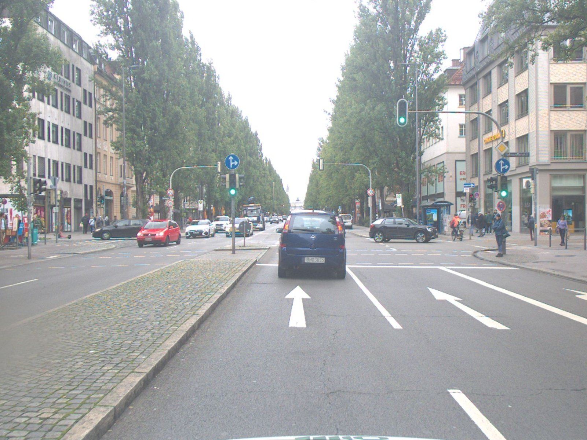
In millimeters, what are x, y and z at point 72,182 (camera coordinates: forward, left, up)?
(61278, 22657, 3621)

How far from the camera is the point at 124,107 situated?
53.1 metres

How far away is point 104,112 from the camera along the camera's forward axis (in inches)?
2378

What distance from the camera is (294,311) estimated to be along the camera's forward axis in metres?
9.33

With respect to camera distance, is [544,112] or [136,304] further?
[544,112]

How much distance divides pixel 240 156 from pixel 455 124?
51.8m

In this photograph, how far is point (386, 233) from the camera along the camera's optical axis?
36348 mm

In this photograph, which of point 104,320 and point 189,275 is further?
point 189,275

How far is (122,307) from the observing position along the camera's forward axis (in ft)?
29.6

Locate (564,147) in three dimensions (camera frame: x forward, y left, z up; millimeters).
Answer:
(48988, -22735, 5752)

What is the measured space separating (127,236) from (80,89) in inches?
1102

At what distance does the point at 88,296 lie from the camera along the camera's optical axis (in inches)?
422

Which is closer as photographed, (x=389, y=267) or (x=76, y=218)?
(x=389, y=267)

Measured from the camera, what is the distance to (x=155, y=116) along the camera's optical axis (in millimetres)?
61384

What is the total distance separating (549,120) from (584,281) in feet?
106

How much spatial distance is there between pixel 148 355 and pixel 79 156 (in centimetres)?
6173

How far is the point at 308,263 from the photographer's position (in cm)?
1372

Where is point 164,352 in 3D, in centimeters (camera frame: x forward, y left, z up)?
(614, 133, -130)

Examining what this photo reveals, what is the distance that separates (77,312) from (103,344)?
2.72 meters

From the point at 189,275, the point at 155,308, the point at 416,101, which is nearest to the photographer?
the point at 155,308

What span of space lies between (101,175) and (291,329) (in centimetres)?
6676

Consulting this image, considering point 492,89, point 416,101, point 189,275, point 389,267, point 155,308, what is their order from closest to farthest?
1. point 155,308
2. point 189,275
3. point 389,267
4. point 492,89
5. point 416,101

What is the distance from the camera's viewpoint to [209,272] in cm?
1447
